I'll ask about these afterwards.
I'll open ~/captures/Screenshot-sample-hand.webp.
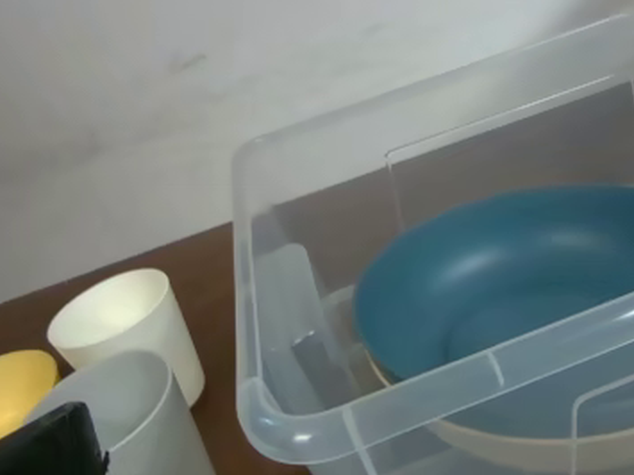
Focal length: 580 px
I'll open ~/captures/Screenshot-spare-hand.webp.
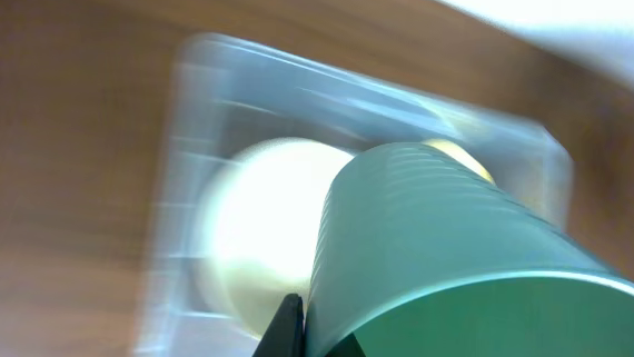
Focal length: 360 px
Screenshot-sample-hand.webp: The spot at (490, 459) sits 18.9 cm from the camera.
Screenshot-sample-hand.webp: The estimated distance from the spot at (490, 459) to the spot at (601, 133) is 31.1 cm.
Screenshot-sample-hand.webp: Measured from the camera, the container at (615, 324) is 15.4 cm away.
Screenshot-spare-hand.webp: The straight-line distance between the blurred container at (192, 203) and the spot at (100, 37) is 19.9 cm.
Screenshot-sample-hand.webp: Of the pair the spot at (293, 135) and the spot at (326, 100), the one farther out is the spot at (326, 100).
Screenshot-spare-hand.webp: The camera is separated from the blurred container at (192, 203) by 39.7 cm.
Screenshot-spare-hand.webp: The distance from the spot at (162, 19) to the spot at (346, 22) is 22.1 cm.
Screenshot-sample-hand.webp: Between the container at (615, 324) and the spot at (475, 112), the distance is 26.6 cm.
